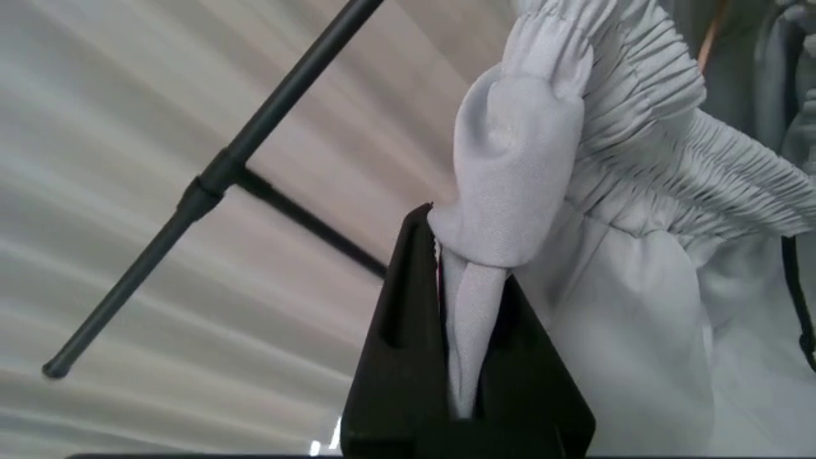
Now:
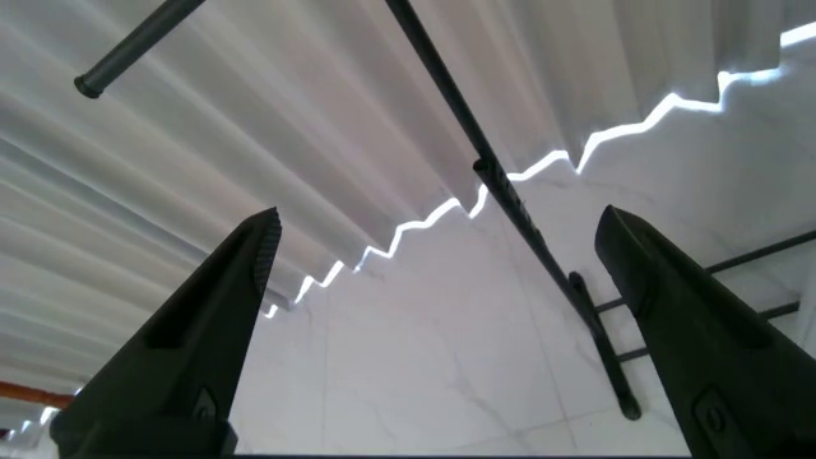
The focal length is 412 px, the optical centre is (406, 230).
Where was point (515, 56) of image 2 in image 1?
[442, 186]
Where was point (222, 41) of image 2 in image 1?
[179, 253]
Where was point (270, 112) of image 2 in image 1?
[237, 298]
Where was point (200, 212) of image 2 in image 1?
[188, 413]
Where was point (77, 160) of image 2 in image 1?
[52, 402]
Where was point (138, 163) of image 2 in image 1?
[117, 385]
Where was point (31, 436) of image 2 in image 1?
out of view
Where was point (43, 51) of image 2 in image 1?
[12, 312]
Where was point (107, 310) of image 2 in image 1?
out of view
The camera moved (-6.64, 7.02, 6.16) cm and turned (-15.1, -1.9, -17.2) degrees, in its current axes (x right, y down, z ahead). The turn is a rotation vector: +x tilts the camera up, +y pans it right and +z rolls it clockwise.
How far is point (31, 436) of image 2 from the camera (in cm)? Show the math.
Match in image 1: out of view, so can't triangulate
Depth by eye ≈ 236.5 cm
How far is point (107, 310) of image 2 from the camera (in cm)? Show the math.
Match in image 1: out of view, so can't triangulate
Depth by eye ≈ 178.0 cm
